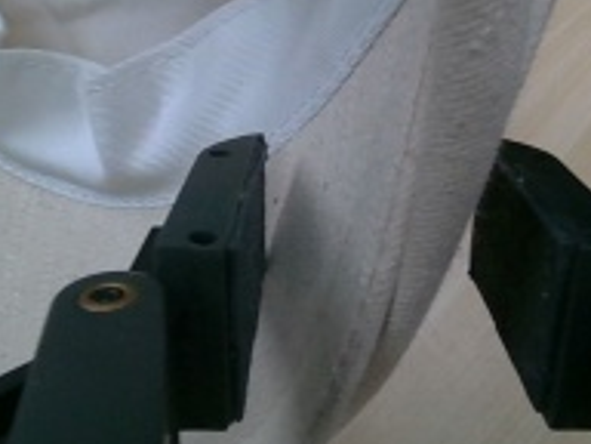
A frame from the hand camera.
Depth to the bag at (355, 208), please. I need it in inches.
4.0 in
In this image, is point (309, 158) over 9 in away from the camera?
No
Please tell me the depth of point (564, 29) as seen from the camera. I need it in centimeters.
34.0 cm
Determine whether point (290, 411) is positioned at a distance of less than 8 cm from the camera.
No
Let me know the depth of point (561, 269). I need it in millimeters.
76 mm
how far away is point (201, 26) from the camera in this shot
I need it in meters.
0.178 m
